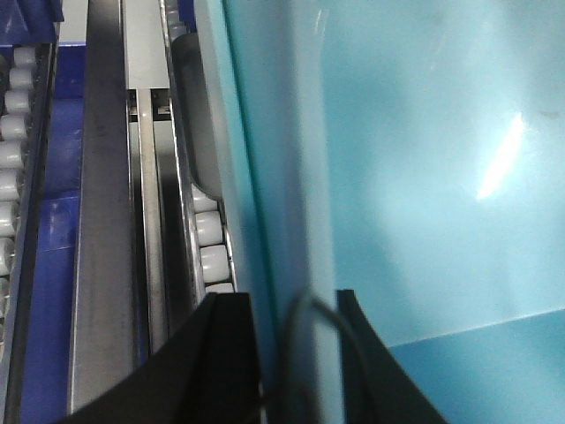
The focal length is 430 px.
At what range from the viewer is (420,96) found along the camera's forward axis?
20.2cm

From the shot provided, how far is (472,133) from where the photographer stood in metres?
0.206

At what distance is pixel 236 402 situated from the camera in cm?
7.8

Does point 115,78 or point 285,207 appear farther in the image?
point 115,78

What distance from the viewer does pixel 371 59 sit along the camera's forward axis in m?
0.197

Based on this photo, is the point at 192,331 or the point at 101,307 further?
the point at 101,307

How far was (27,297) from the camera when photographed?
34.2 centimetres

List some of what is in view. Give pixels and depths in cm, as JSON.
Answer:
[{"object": "pale blue bin", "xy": [424, 177], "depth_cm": 20.4}]

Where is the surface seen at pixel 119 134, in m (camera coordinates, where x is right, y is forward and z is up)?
(-0.139, 0.395, 0.052)

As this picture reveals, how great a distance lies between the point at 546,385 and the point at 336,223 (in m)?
0.114

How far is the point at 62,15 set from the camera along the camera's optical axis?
0.524m

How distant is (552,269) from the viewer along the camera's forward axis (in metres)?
0.215

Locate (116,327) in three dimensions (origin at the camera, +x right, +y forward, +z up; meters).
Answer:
(-0.104, 0.291, -0.090)

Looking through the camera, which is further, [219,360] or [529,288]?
[529,288]

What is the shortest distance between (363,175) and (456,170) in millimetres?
45

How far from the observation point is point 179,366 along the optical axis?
0.079m

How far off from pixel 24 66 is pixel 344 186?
0.452m

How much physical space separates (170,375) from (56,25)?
56.0 centimetres
